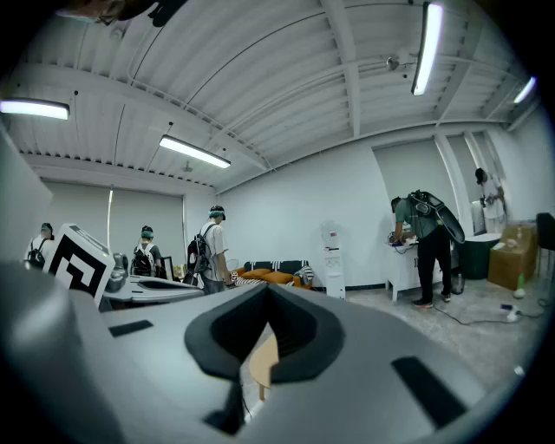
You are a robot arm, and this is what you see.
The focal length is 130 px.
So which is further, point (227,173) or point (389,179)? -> It would be point (227,173).
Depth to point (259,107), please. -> The depth is 1.29 m.
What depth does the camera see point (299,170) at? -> Point (299,170) sits about 2.47 m away.
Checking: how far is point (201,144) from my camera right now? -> Its depth is about 1.76 m.
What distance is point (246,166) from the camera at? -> Close to 2.67 m.
